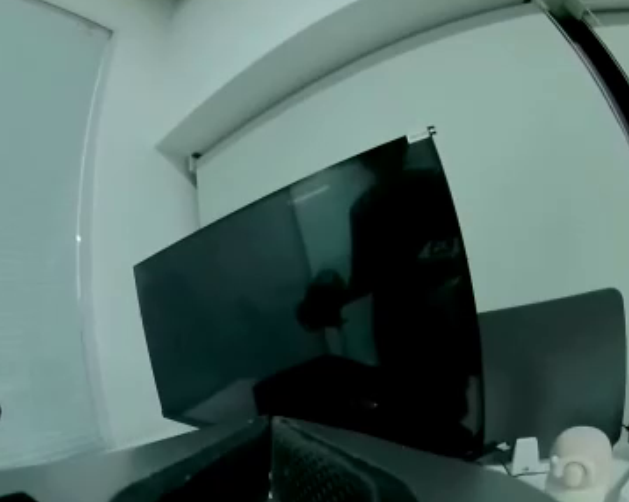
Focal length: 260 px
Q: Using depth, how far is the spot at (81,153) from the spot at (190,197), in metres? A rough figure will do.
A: 0.44
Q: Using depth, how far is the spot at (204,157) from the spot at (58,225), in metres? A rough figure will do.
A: 0.60
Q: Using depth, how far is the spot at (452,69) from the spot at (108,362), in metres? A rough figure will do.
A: 1.20
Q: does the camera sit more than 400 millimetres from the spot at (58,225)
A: Yes.
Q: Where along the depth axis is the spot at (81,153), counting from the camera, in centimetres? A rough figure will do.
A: 67
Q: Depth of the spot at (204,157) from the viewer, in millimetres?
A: 999
